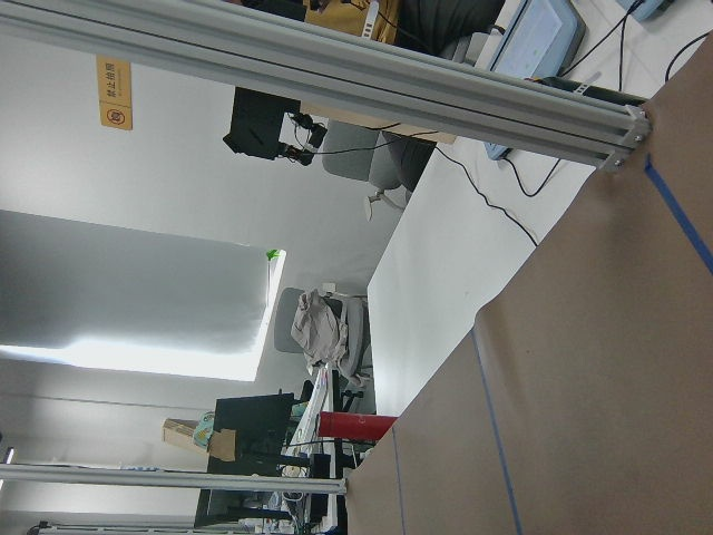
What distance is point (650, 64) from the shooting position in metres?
0.693

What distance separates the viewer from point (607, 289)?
566 mm

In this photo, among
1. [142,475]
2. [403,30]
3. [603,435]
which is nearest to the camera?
[603,435]

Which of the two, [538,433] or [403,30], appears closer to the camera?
[538,433]

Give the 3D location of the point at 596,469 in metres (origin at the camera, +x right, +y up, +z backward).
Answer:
(0.254, -0.217, -0.547)

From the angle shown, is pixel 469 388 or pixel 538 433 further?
pixel 469 388

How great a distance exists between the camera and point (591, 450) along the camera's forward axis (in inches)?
21.97

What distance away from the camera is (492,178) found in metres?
1.075

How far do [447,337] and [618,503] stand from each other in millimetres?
682

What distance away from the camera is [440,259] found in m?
1.283

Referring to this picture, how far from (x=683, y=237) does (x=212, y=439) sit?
201.9 centimetres

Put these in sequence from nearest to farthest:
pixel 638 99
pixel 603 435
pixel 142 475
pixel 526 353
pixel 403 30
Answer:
pixel 603 435
pixel 638 99
pixel 526 353
pixel 142 475
pixel 403 30

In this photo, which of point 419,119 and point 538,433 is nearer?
point 419,119

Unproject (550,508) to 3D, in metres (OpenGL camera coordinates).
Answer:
(0.228, -0.287, -0.606)

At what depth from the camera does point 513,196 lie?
0.987 m

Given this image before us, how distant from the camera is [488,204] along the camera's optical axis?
1075 millimetres

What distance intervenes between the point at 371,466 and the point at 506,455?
2.009 ft

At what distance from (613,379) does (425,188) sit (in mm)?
974

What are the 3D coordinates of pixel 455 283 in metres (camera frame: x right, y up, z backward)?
(0.224, -0.041, -1.186)

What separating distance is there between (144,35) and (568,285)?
52.8 cm

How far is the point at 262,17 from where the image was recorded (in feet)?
1.442

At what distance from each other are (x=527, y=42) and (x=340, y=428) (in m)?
0.972

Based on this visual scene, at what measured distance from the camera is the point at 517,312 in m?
0.732
